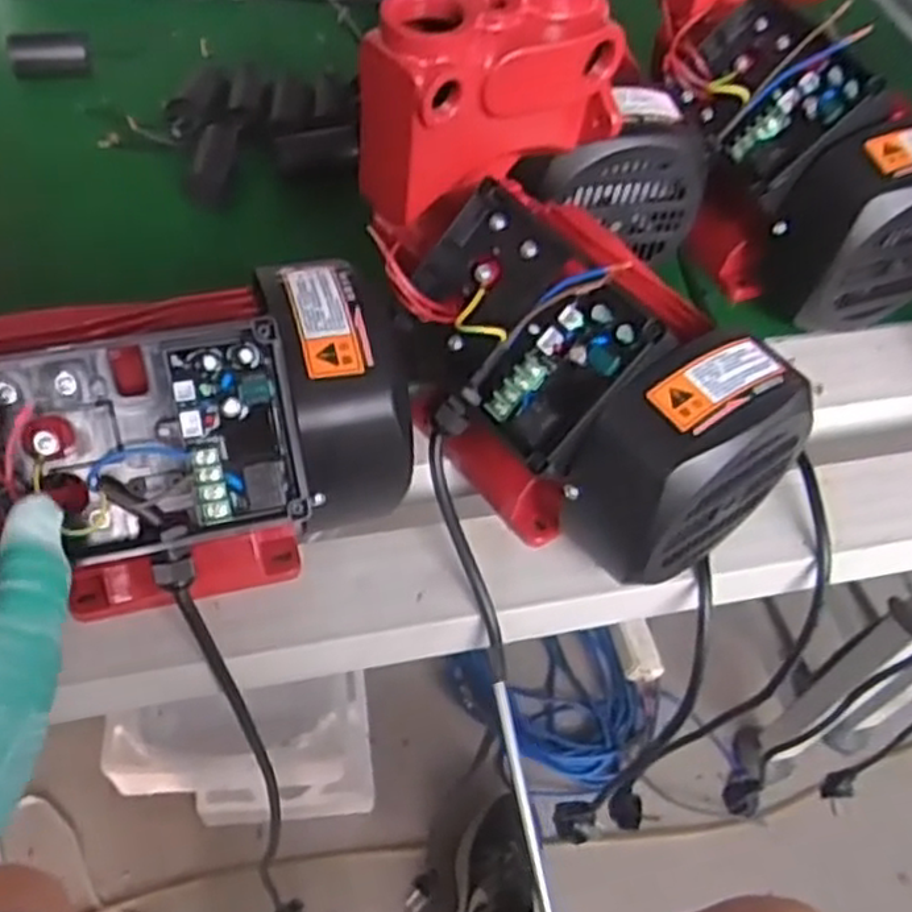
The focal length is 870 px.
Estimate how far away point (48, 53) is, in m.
0.661
